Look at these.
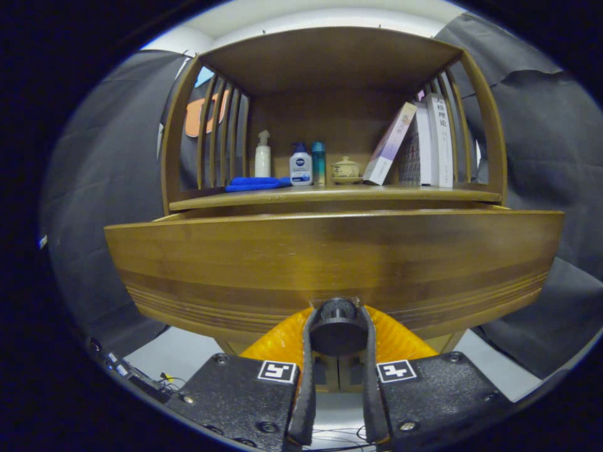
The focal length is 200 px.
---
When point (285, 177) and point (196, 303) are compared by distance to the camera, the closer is point (196, 303).
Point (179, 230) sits 14 cm from the camera.
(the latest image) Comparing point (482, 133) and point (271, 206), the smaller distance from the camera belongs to point (271, 206).
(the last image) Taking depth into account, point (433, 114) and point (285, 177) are 43 cm apart.
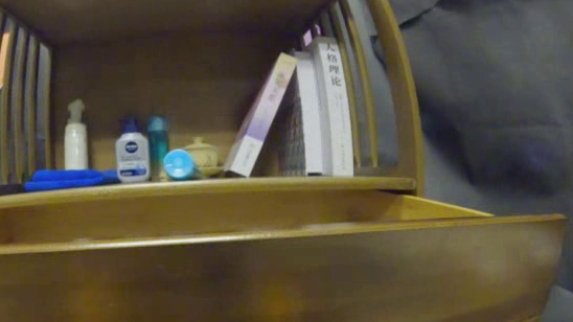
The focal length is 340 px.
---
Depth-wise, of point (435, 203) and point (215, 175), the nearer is point (435, 203).
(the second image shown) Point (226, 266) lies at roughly 11 cm from the camera.
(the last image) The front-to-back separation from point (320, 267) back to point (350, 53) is 39 cm.
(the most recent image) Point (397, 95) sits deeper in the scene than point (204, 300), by 28 cm.
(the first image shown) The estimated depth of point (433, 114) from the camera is 30 cm.
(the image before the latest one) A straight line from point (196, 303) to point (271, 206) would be 17 cm long.
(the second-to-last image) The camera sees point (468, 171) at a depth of 27 cm.
